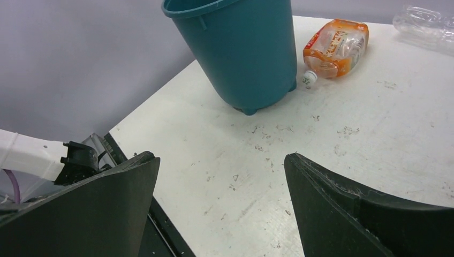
**Not the length, the width: how wide is the orange bottle?**
Approx. 0.132 m.

**I'd like the distance from the camera to the orange bottle.**
Approx. 0.524 m.

**What's the spatial distance between the orange bottle seen at (334, 49) and the teal bin seen at (237, 31)?**
Approx. 0.271 m.

**From this vantage point, how far off is the teal bin?**
Approx. 0.380 m.

